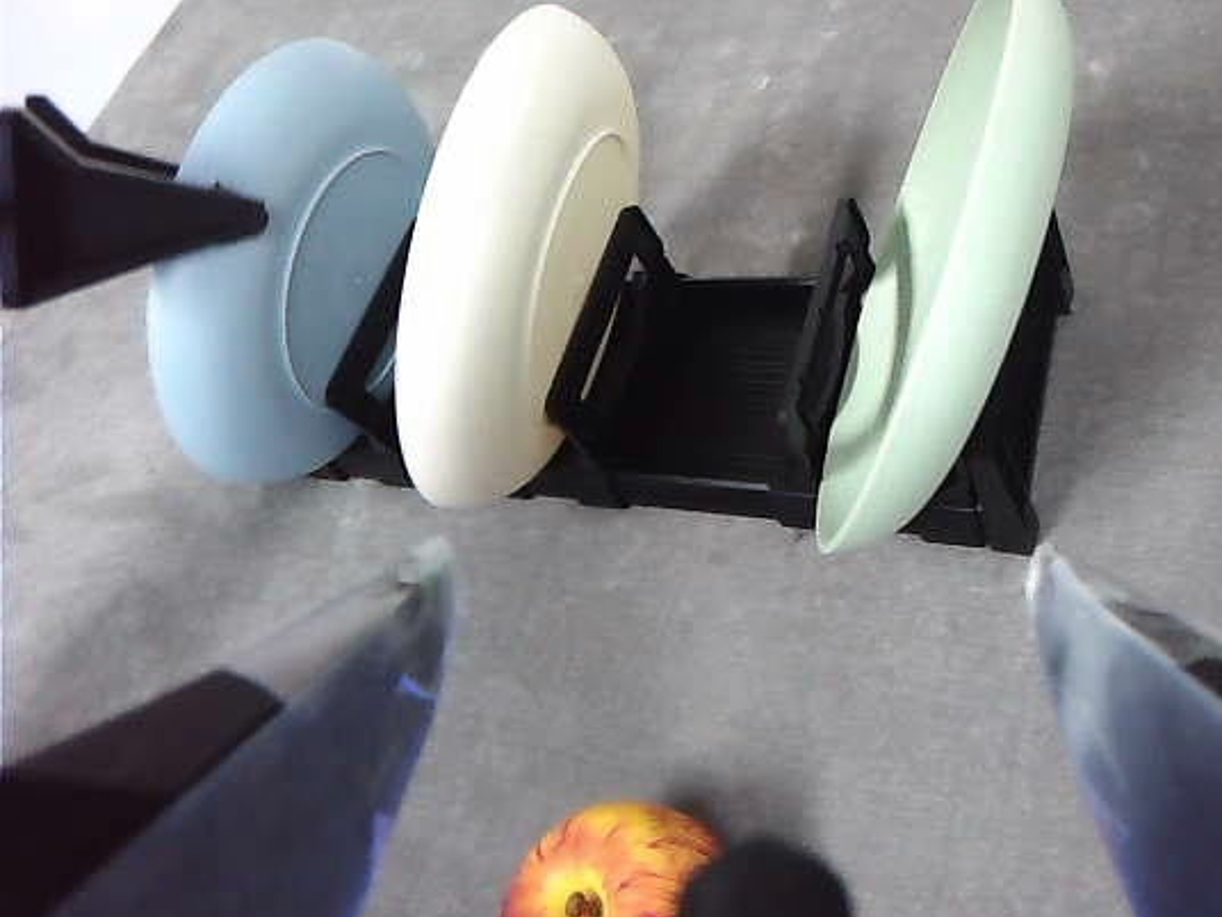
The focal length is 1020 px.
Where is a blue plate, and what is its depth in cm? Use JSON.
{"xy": [274, 288], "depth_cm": 40.2}
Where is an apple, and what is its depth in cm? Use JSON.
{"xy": [605, 874], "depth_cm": 30.5}
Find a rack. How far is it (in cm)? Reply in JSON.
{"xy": [732, 384], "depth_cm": 46.5}
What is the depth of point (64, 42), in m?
1.05
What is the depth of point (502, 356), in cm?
33.9
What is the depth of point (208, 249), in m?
0.38
